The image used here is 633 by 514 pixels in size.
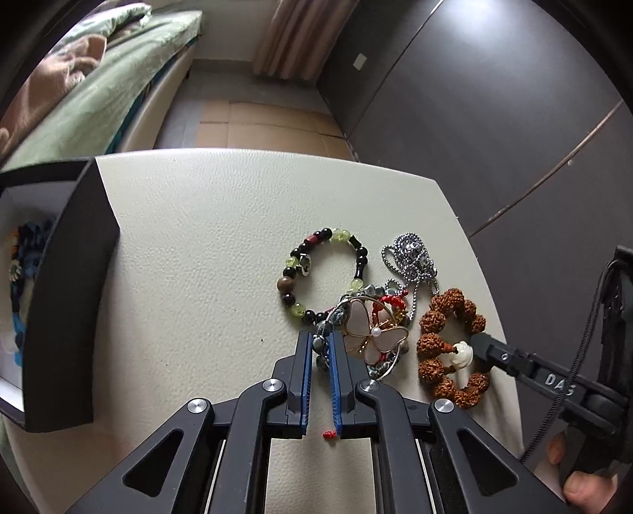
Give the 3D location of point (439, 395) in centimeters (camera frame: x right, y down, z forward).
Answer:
(8.5, 8.4, 14.0)

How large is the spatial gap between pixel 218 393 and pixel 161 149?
3.006 feet

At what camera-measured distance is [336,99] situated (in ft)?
3.529

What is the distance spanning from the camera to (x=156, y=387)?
0.298ft

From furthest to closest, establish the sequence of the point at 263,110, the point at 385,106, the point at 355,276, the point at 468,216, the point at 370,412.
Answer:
the point at 263,110, the point at 385,106, the point at 468,216, the point at 355,276, the point at 370,412

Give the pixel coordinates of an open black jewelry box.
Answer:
[67, 285]

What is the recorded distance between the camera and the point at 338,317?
0.439 ft

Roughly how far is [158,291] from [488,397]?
26.5 cm

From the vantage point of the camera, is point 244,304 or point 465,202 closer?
point 244,304

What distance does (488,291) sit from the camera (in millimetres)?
216

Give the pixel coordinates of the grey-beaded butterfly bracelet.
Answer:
(374, 336)

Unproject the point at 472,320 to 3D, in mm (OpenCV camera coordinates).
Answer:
(131, 39, 176)

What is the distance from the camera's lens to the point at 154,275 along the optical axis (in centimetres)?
11.3

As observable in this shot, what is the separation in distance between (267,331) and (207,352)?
34 millimetres

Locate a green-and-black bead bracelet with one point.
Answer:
[317,277]

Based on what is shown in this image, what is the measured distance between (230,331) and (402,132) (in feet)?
2.888

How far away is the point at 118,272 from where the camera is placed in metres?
0.104

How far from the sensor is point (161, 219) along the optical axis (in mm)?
127

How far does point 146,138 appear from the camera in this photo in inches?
17.27

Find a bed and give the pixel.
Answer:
(87, 91)

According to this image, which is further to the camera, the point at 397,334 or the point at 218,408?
the point at 397,334

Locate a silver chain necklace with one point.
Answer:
(414,261)

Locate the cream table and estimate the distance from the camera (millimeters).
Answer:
[206,253], 131 millimeters
